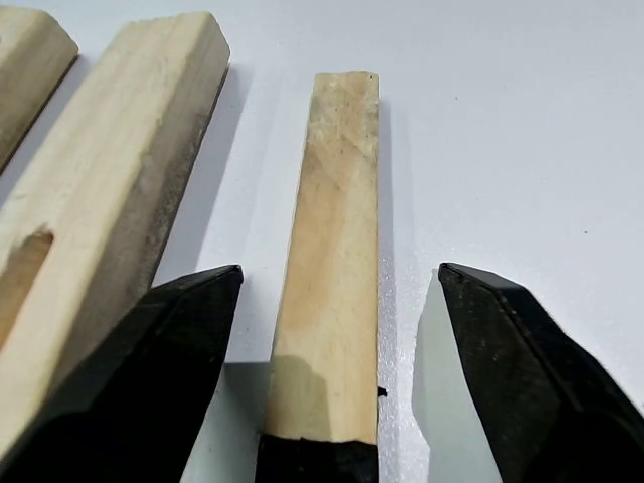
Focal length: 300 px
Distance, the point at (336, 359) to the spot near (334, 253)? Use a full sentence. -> The spot near (334, 253) lies at a distance from the point at (336, 359) of about 0.030 m.
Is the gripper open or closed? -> It is open.
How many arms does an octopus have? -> Eight arms
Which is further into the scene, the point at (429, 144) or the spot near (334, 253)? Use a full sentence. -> Depth comparison of the point at (429, 144) and the spot near (334, 253): the farther is the point at (429, 144).
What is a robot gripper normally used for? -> It is used to grasp, hold and move objects.
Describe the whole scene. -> Several pieces of pale wood lie on a white surface, with a narrow strip near the middle and thicker pieces on the left. Dark gripper fingers reach in from the bottom of the view on either side of the narrow strip.
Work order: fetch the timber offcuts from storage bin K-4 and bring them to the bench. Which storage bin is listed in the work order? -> Bin K-4
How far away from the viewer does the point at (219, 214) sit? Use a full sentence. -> The distance between the lens and the point at (219, 214) is 0.109 m.
